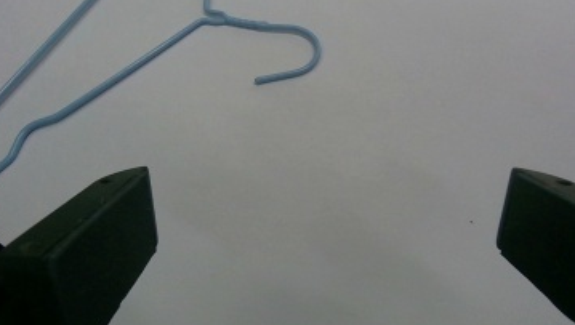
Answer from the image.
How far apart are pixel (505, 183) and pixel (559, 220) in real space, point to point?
5.8 inches
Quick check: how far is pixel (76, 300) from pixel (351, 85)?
8.3 inches
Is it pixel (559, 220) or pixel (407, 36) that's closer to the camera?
pixel (559, 220)
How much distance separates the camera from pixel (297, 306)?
6.8 inches
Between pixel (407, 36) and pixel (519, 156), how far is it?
4.6 inches
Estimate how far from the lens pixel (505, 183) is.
7.9 inches
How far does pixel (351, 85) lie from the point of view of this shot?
9.4 inches
